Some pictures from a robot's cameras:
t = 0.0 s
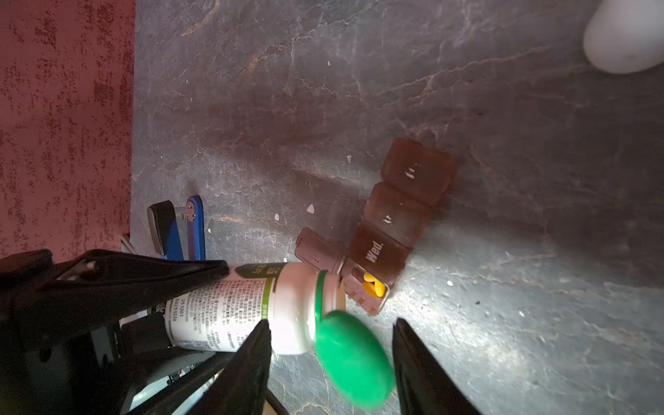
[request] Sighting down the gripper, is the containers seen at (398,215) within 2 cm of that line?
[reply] No.
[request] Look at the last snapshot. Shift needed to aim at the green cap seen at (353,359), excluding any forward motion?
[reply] Right 1.3 cm, then down 2.0 cm.
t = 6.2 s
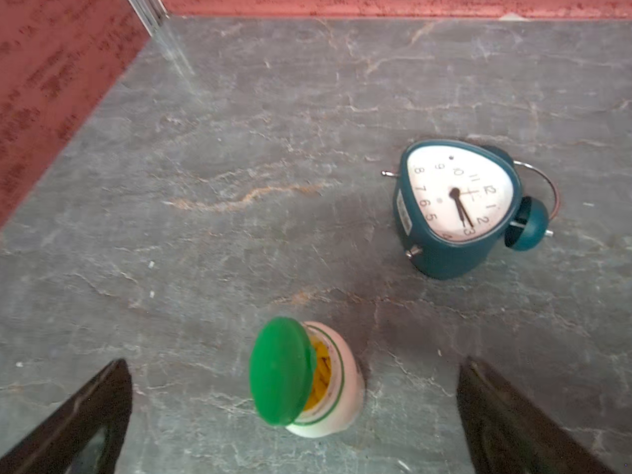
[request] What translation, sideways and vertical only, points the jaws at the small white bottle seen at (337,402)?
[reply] Right 2.4 cm, then down 6.7 cm.
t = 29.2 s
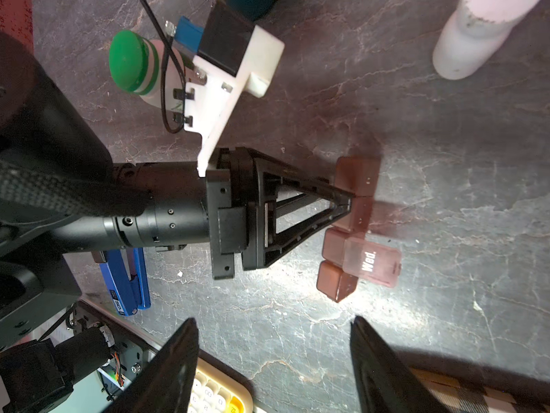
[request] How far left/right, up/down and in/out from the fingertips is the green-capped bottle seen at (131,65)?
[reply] Left 10.4 cm, then up 9.4 cm, then forward 14.0 cm.
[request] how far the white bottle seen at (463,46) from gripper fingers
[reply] 18.8 cm.
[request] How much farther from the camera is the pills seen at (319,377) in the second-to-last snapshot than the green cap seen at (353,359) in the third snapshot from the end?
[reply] 3.8 cm.
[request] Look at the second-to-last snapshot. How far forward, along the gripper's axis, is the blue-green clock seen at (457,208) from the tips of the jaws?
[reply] 13.9 cm.
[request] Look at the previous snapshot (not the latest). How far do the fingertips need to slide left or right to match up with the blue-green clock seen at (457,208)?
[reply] Right 11.8 cm.
